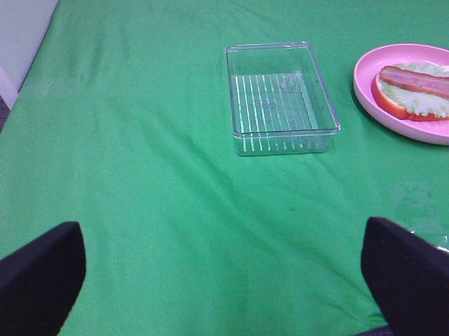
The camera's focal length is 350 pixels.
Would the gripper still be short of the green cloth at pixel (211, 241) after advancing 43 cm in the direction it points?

no

